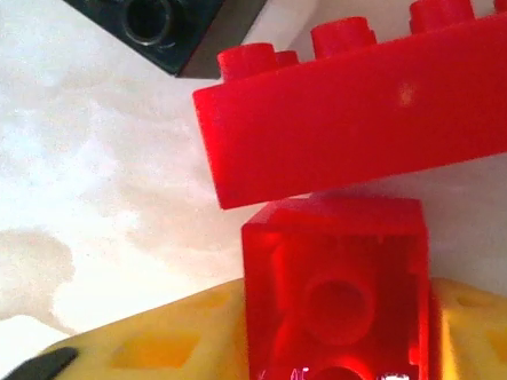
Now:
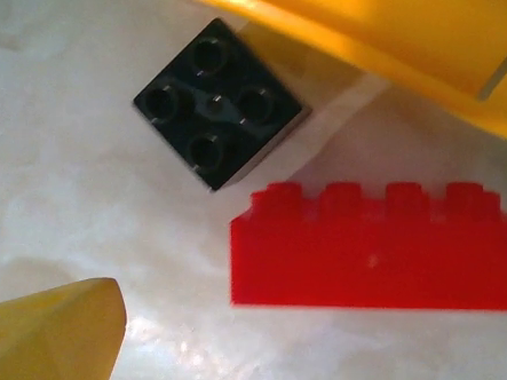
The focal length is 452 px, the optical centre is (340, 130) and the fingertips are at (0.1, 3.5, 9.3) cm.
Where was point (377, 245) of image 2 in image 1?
[407, 74]
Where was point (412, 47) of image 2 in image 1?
out of view
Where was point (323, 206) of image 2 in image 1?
[318, 49]
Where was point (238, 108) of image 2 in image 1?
out of view
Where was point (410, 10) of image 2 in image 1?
out of view
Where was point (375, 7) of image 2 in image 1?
out of view
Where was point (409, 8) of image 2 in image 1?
out of view
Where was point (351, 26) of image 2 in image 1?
out of view
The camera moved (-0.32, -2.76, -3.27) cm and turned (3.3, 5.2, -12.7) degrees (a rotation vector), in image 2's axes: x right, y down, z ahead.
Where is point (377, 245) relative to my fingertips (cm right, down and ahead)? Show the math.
Same point in image 1: (407, 74)
Lens distortion: small
With the camera's turn undone = (407, 74) rotated by (-3.3, -5.2, 12.7) degrees = (373, 112)
Disparity in y = 112 - 245 = -133 px
Pixels from centre = 112 - 130 = -18 px
Depth = (focal length * move down - pixels from centre * move ahead) / disparity = (452 * (-2.76) - (-18) * (-3.27)) / (-133) = (-1247.52 - 58.86) / (-133) = -1306.38 / (-133) = 9.8 cm
Right of the camera = (x - centre x) * depth / focal length = (377 - 340) * 9.8 / 452 = 0.8 cm
Down from the camera = (y - centre y) * depth / focal length = (245 - 130) * 9.8 / 452 = 2.5 cm
From the fingertips = (right, down, depth) - fingertips = (0.8, 2.5, 9.8) - (0.1, 3.5, 9.3) = (0.7, -1.0, 0.5) cm
Between the fingers? maybe
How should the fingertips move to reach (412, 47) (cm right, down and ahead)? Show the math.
Same point in image 1: out of view, so can't triangulate
Estimated depth: about 8.8 cm
Right of the camera = (x - centre x) * depth / focal length = (412 - 340) * 8.8 / 452 = 1.4 cm
Down from the camera = (y - centre y) * depth / focal length = (47 - 130) * 8.8 / 452 = -1.6 cm
From the fingertips = (right, down, depth) - fingertips = (1.4, -1.6, 8.8) - (0.1, 3.5, 9.3) = (1.3, -5.1, -0.5) cm
Between the fingers? no
